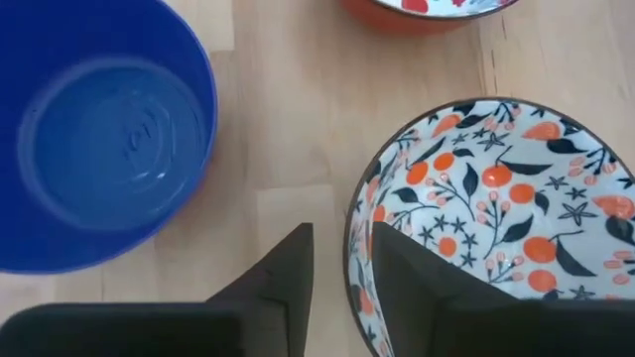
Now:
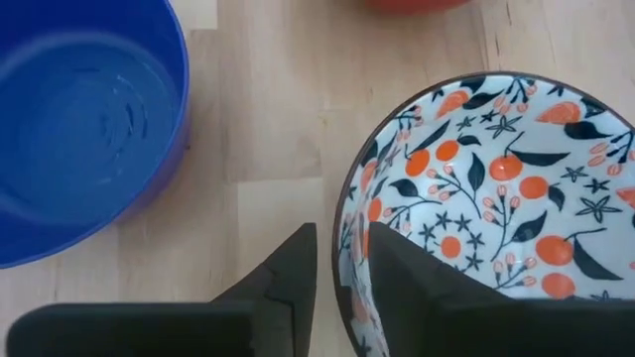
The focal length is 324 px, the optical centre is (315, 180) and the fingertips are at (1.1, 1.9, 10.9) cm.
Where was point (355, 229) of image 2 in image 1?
[362, 235]
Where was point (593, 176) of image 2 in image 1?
[573, 185]
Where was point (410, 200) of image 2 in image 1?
[410, 206]
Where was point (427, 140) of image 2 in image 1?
[425, 154]
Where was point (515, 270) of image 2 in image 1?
[505, 267]
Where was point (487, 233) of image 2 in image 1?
[480, 234]
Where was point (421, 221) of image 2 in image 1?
[420, 224]
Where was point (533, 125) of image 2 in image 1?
[519, 140]
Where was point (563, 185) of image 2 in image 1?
[547, 192]
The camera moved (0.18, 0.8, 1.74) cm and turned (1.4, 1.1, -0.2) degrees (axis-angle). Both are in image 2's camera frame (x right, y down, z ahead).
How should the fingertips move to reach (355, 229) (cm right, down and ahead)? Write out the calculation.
Same point in image 1: (362, 235)
Lens distortion: small
Without the rotation = (362, 235) rotated by (-1.4, -1.1, 0.2) degrees = (356, 243)
Disparity in y = 243 − 229 = 14 px
Pixels from centre = 243 − 180 = 63 px
Depth = (focal length × move down − pixels from centre × move ahead) ÷ disparity = (324 × 0.8 − 63 × 1.74) ÷ 14 = (259.2 − 109.62) ÷ 14 = 149.58 ÷ 14 = 10.7 cm
Right of the camera = (x − centre x) × depth ÷ focal length = (355 − 315) × 10.7 ÷ 324 = 1.3 cm
Down from the camera = (y − centre y) × depth ÷ focal length = (229 − 180) × 10.7 ÷ 324 = 1.6 cm
Offset = (right, down, depth) − fingertips = (1.3, 1.6, 10.7) − (1.1, 1.9, 10.9) = (0.2, -0.3, -0.2) cm
Would closing now pinch that exact spot? yes
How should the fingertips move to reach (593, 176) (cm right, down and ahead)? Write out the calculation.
Same point in image 1: (573, 185)
Lens distortion: small
Without the rotation = (573, 185) rotated by (-1.4, -1.1, 0.2) degrees = (563, 194)
Disparity in x = 563 − 593 = -30 px
Pixels from centre = 563 − 315 = 248 px
Depth = (focal length × move right − pixels from centre × move ahead) ÷ disparity = (324 × 0.18 − 248 × 1.74) ÷ (-30) = (58.32 − 431.52) ÷ (-30) = -373.2 ÷ (-30) = 12.4 cm
Right of the camera ≈ 10.8 cm
Down from the camera ≈ -0.2 cm
Offset = (right, down, depth) − fingertips = (10.8, -0.2, 12.4) − (1.1, 1.9, 10.9) = (9.7, -2.1, 1.5) cm
Would closing now pinch that exact spot? no
